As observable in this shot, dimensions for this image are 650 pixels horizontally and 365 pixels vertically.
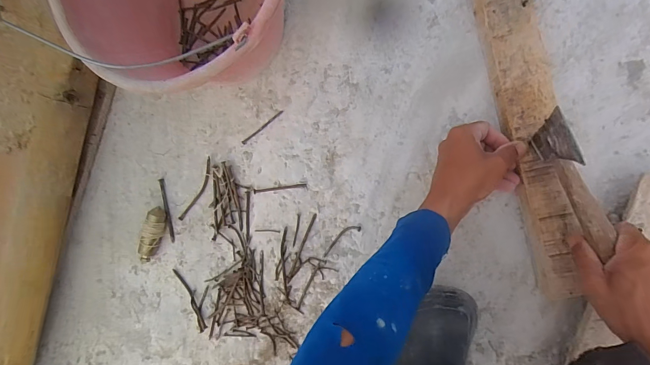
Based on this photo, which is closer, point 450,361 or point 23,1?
point 450,361

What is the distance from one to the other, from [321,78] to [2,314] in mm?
533

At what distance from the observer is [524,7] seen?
1.325 feet

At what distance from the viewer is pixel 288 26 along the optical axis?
478 mm

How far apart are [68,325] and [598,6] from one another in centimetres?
85.8

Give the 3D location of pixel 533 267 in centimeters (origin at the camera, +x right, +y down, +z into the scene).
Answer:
(26.6, 10.8, 43.9)

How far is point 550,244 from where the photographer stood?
0.402 m

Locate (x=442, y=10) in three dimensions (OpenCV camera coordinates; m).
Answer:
(0.155, -0.228, 0.455)

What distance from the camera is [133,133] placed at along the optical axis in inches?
20.13

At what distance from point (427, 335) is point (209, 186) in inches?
13.87

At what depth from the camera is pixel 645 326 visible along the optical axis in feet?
0.955

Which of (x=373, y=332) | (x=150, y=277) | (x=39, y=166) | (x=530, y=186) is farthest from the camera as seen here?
(x=150, y=277)

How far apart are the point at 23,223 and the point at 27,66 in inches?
9.26

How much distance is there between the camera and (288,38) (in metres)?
0.478

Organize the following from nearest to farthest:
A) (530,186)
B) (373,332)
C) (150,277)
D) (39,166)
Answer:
(373,332)
(530,186)
(39,166)
(150,277)

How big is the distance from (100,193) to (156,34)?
0.249 meters

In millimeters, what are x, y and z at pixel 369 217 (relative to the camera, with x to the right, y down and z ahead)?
(60, 48, 467)

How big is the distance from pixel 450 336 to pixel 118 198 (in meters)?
0.500

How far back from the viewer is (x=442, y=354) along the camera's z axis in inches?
16.09

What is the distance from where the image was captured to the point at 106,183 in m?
0.521

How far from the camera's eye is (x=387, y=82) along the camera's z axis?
466 mm

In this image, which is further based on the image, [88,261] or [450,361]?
[88,261]

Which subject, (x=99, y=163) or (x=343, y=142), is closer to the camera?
(x=343, y=142)
